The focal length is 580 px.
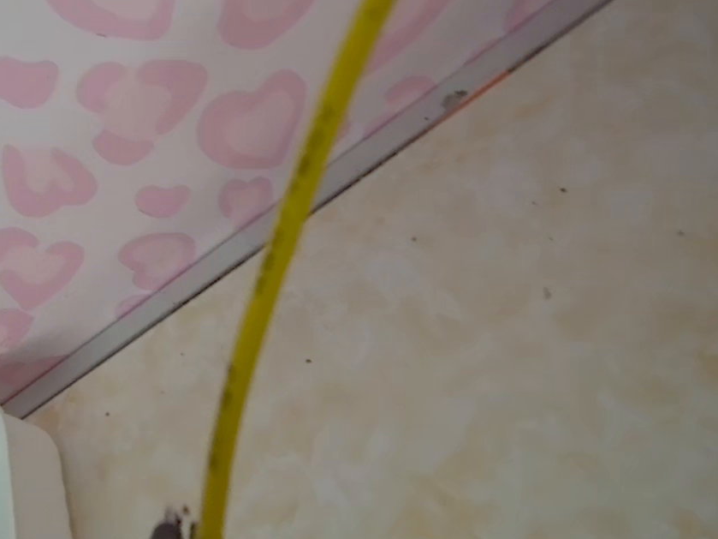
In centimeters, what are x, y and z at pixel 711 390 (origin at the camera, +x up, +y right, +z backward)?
(-4.4, 13.5, -29.4)

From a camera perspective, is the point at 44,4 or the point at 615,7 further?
the point at 615,7

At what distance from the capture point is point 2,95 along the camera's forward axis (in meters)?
0.258

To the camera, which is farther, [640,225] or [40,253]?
[40,253]

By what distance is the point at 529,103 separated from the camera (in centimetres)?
36.4

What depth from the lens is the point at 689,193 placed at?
0.323 m

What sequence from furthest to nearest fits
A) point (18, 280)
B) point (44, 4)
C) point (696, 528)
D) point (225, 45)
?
point (18, 280) → point (225, 45) → point (696, 528) → point (44, 4)

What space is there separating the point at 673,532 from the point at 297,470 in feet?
0.524

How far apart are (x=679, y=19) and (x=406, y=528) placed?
0.920 feet

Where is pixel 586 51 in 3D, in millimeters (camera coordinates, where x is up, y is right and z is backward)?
(114, 118, -364)

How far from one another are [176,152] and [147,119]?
3.2 cm

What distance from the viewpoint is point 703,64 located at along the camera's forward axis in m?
0.341

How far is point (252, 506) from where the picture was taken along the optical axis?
33.0 cm

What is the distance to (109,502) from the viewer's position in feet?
1.174

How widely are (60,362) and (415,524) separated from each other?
0.295m

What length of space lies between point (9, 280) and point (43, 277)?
0.023 meters

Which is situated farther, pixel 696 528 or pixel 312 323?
pixel 312 323

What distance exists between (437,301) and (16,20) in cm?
25.7

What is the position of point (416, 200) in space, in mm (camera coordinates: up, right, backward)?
(39, 30, -365)

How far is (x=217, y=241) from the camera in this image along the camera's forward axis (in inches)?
16.56

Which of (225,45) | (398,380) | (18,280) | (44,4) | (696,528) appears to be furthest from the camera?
(18,280)

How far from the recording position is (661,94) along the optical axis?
13.52 inches

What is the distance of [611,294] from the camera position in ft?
1.039
